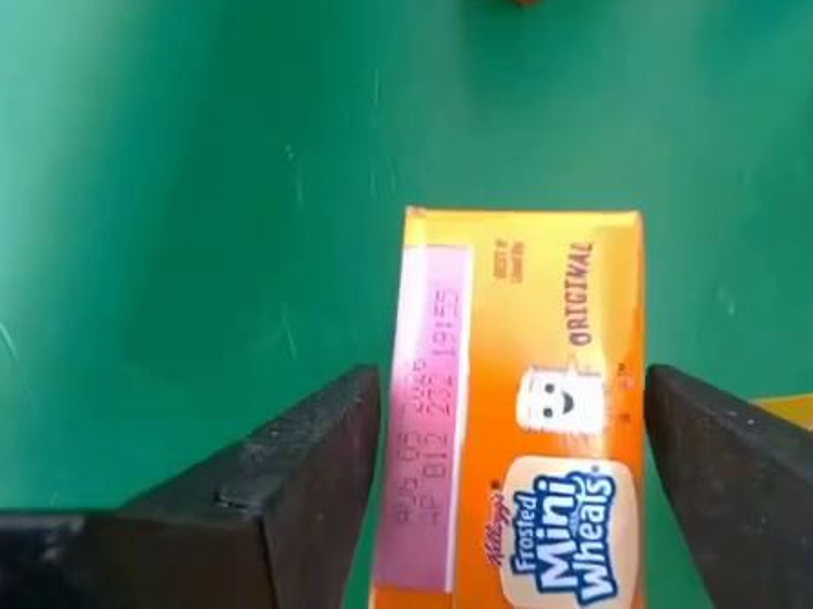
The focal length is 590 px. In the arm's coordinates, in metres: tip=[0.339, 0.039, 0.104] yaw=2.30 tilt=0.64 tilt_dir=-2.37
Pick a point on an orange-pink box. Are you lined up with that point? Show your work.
Orange-pink box: pixel (522, 416)
Where the gripper would land if lowered vertically: (515, 389)
Error right in the picture ~ 0.001 m
Error up in the picture ~ -0.006 m
Picture right, in the arm's axes = (cos(yaw), sin(yaw)) = (cos(2.30), sin(2.30)) = (-0.666, 0.746)
Picture up, in the arm's axes = (-sin(yaw), cos(yaw)) = (-0.746, -0.666)
Move = error right * picture right + error up * picture up = 0.001 * (-0.666, 0.746) + (-0.006) * (-0.746, -0.666) = (0.004, 0.005) m
Target = tip + move = (0.339, 0.039) + (0.004, 0.005) = (0.343, 0.044) m
Length of the move = sqrt(0.004**2 + 0.005**2) = 0.006 m
Lined up (within 0.02 m)? 0.006 < 0.02, so yes
